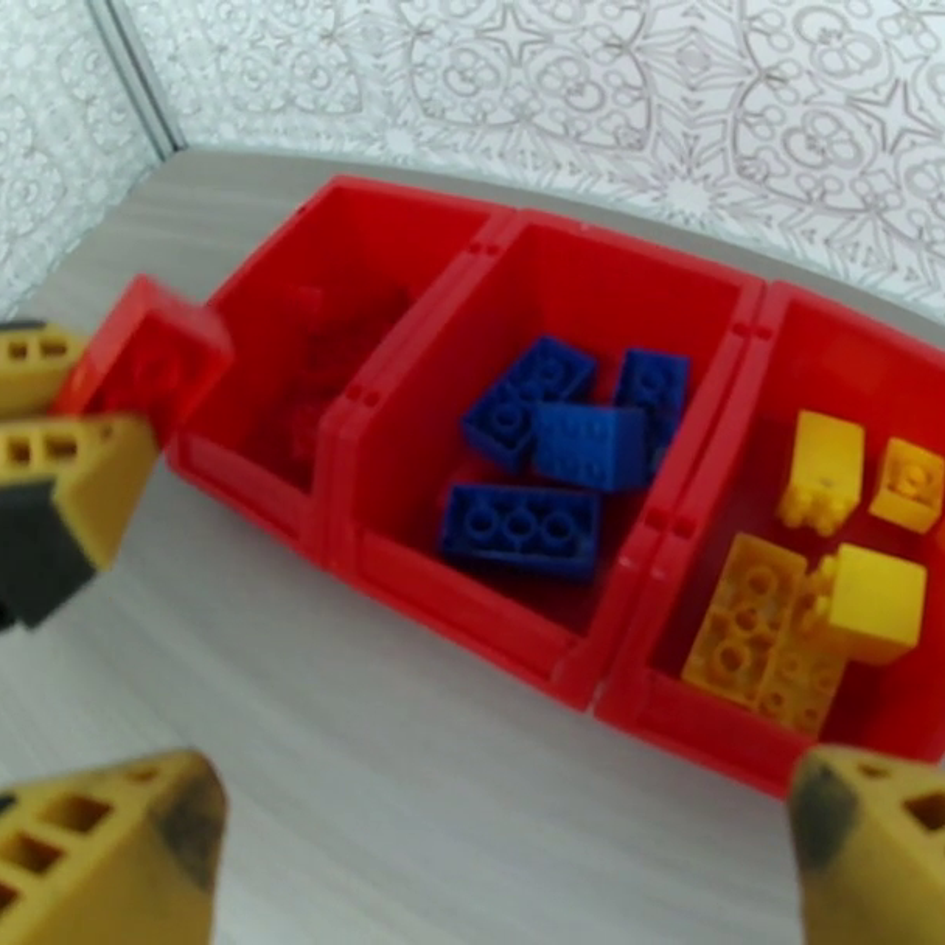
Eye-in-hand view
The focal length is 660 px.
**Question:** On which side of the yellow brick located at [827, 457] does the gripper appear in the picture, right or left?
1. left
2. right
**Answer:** 1.

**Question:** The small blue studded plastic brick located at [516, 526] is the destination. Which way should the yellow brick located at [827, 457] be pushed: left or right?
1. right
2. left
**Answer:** 2.

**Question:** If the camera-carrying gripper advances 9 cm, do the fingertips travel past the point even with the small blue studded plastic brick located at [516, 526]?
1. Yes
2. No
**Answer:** 2.

